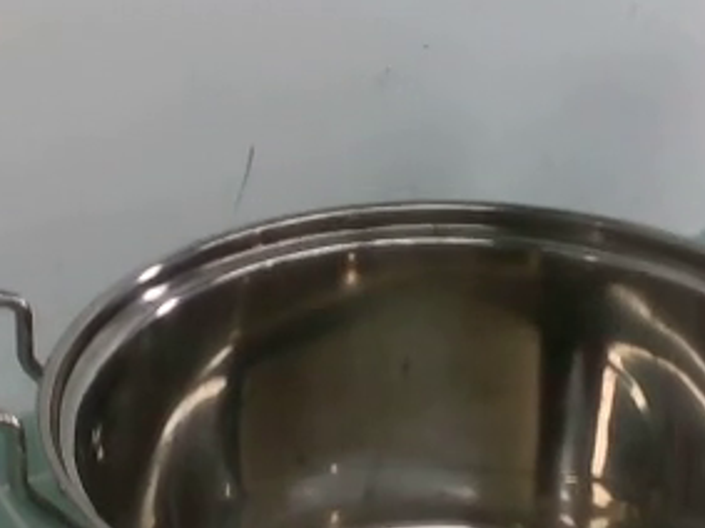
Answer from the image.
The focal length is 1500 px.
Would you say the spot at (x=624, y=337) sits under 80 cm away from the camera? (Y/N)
Y.
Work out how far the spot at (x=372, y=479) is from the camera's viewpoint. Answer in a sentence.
The distance from the camera to the spot at (x=372, y=479) is 53.1 cm.
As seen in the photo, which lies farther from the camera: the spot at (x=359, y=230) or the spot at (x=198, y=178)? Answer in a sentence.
Of the spot at (x=359, y=230) and the spot at (x=198, y=178), the one farther from the camera is the spot at (x=198, y=178).
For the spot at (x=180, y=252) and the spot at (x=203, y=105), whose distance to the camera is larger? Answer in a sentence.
Comparing how far the spot at (x=180, y=252) and the spot at (x=203, y=105) are from the camera, the farther is the spot at (x=203, y=105).
